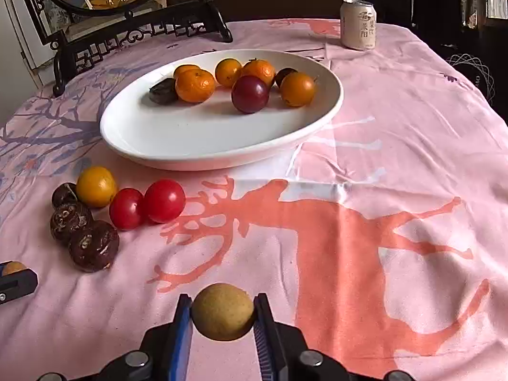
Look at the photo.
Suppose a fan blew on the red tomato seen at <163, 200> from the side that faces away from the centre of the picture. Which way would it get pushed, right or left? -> right
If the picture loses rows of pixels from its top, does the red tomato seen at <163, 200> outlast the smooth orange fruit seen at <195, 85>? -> yes
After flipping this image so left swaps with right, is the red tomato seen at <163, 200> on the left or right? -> right
